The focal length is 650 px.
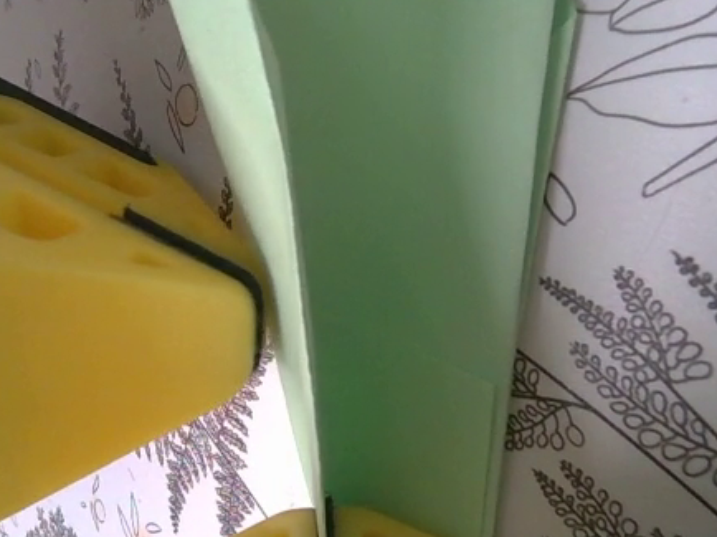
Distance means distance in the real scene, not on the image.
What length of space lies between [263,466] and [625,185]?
0.074 metres

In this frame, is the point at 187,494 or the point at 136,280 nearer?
the point at 136,280

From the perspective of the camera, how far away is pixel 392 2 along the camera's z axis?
73 millimetres

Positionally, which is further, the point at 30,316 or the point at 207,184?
the point at 207,184

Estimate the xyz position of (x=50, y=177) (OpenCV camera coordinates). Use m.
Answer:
(-0.042, -0.012, 0.085)

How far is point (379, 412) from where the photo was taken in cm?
8.3

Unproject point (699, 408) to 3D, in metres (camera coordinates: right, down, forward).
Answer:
(0.032, 0.013, 0.062)

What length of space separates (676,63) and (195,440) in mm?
101

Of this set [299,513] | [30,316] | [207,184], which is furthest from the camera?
[207,184]

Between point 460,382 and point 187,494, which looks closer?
point 460,382

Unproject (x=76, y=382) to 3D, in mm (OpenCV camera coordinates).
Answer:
(-31, 13, 69)

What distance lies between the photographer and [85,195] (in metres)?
0.085

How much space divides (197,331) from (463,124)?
39mm

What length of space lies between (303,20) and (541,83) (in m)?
0.028

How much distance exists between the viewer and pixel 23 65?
6.43 inches

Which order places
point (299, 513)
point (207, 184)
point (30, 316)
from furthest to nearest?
point (207, 184)
point (299, 513)
point (30, 316)

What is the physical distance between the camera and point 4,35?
0.562 ft

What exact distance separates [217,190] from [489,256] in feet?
0.181

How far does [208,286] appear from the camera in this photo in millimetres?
76

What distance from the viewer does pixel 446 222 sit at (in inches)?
2.98

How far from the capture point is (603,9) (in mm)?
66

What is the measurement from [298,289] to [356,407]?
0.019m

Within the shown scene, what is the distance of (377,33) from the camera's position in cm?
7.4
